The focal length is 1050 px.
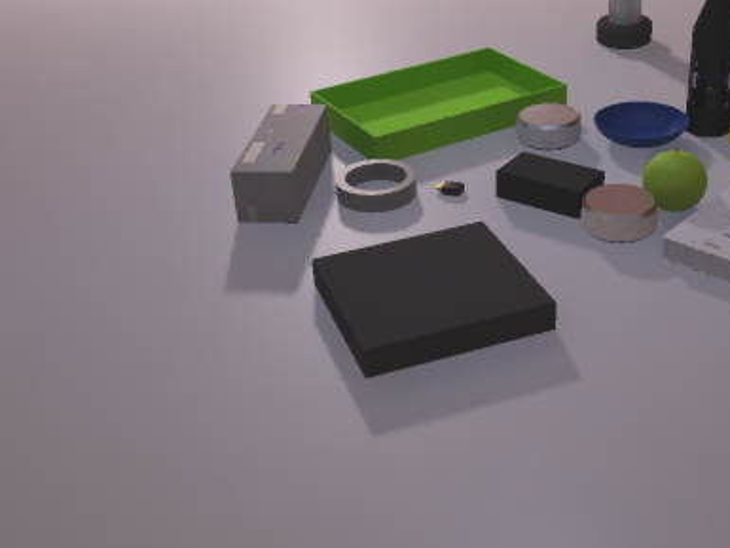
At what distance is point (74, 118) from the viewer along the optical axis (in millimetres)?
1575

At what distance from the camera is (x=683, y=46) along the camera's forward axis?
1.661 meters

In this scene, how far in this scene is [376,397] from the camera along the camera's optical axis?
0.945m

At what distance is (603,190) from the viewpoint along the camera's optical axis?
117.8 cm

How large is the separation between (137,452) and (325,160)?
56.9cm

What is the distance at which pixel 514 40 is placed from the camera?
173.9 cm

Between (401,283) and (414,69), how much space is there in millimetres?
598

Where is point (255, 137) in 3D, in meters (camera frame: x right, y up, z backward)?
(-0.135, 0.168, -1.297)

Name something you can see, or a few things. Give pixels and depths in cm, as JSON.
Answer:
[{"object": "block", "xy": [547, 182], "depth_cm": 120.1}, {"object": "box", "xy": [281, 164], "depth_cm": 122.5}]

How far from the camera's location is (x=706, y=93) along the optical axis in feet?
4.363

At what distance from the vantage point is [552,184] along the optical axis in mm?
1197

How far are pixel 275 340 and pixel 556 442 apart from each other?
1.004 ft

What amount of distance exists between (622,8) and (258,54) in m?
0.606

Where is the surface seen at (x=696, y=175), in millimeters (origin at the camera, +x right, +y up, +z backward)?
(373, 111, -1154)

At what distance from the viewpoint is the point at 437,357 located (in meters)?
0.982
